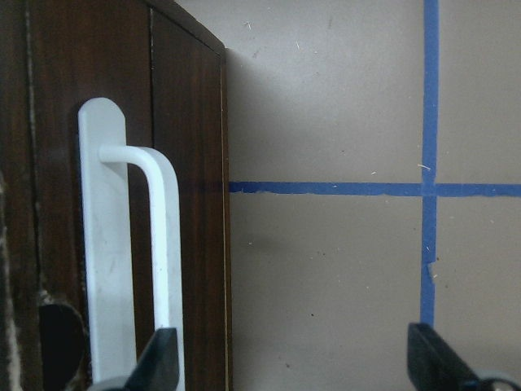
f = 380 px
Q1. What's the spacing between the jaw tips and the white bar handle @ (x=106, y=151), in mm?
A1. About 112 millimetres.

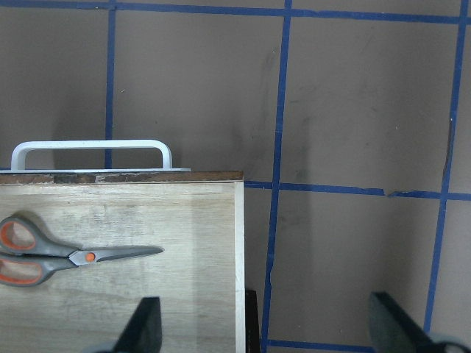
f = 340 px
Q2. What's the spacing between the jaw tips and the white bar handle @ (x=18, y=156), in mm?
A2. About 327 millimetres.

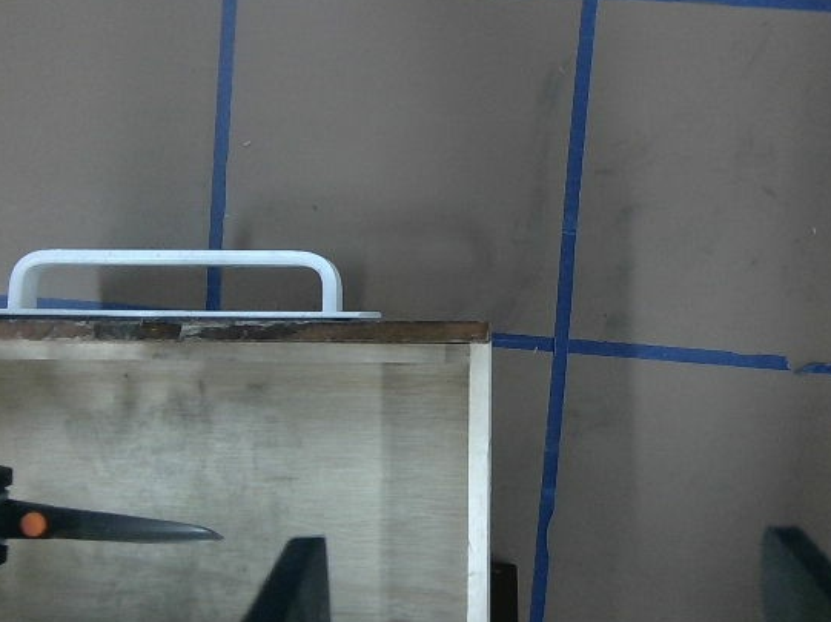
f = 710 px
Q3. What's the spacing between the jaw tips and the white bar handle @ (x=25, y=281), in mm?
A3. About 329 millimetres.

